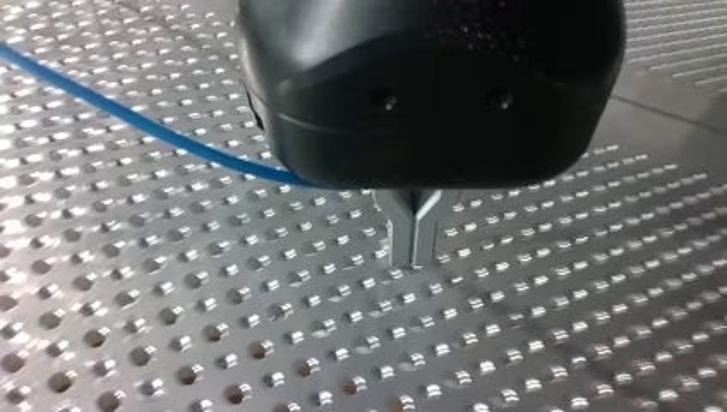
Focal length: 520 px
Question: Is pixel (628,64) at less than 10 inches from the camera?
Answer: No

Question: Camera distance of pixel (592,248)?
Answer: 28.5 centimeters

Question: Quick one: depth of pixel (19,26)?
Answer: 33.7 centimeters

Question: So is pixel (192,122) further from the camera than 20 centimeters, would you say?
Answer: Yes

